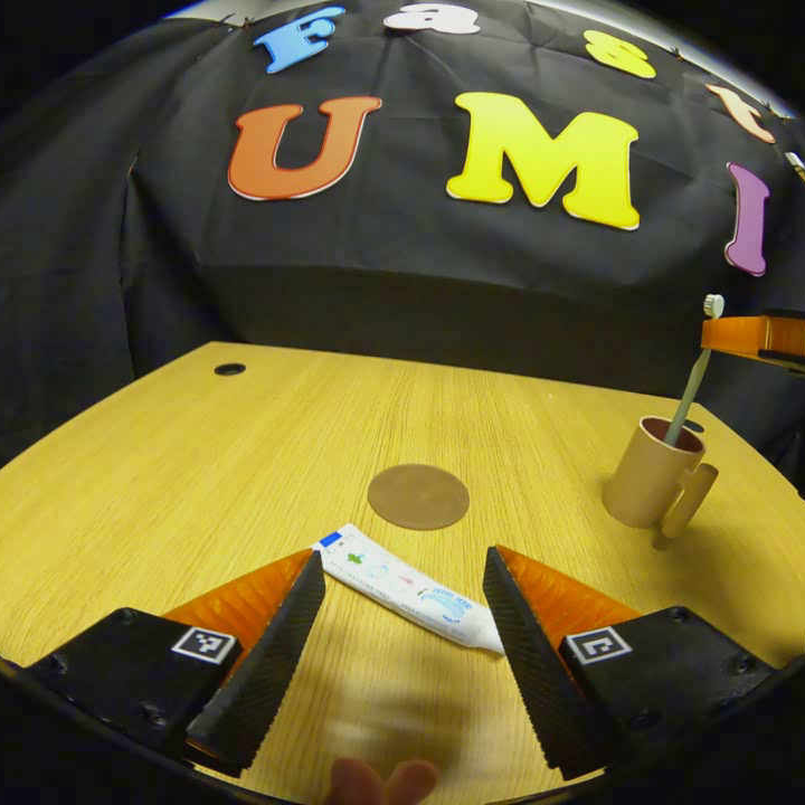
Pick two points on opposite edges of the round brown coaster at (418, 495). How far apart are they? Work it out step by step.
True size ≈ 9.2 cm
Edges: (367, 497), (469, 497)
Apparent size = 469 - 367 = 102 px
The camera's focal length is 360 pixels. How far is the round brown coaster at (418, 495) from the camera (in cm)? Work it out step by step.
Depth = focal length × true size / apparent size = 360 × 9.2 / 102 = 32.5 cm
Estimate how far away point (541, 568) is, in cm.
12.0
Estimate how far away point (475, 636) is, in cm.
17.6
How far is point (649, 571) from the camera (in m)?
0.230
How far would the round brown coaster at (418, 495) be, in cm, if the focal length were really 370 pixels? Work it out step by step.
Depth = focal length × true size / apparent size = 370 × 9.2 / 102 = 33.4 cm
